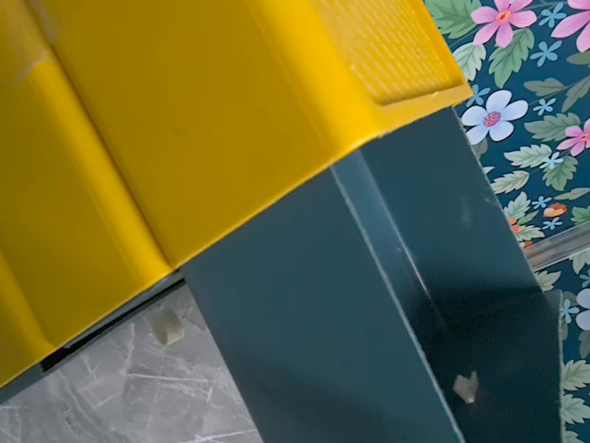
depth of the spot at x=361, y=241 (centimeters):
11.8
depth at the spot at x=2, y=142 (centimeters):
16.8
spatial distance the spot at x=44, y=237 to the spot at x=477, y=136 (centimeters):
66.5
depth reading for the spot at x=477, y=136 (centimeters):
72.2
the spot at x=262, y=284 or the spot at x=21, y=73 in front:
spot at x=262, y=284
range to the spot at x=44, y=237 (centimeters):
17.2
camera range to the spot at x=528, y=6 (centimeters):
57.7
